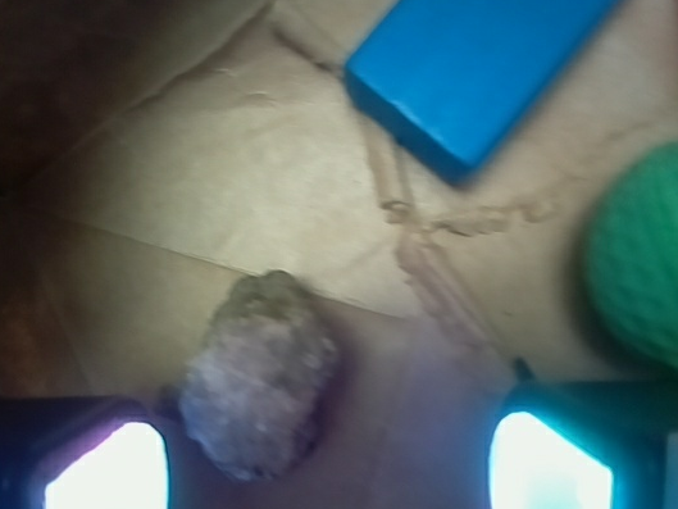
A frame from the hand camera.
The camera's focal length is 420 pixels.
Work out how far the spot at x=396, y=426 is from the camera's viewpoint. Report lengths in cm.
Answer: 8.8 centimeters
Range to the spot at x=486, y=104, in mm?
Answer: 74 millimeters
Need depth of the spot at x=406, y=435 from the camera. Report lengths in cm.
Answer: 8.7 centimeters
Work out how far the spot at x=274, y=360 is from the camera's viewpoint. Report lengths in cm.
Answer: 6.7 centimeters
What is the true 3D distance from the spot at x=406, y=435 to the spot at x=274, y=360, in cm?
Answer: 3.8 centimeters
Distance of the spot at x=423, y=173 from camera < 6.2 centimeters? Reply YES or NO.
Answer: NO
